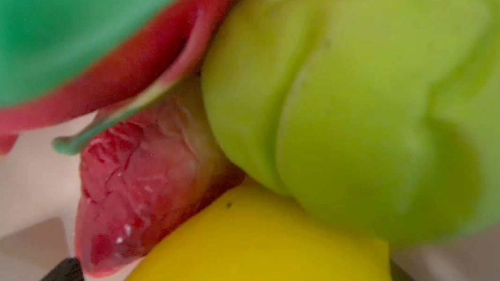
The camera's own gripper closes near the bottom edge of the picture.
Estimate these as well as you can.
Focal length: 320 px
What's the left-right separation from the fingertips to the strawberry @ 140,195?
Left: 0.020 metres.
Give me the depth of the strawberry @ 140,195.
About 0.082 metres.
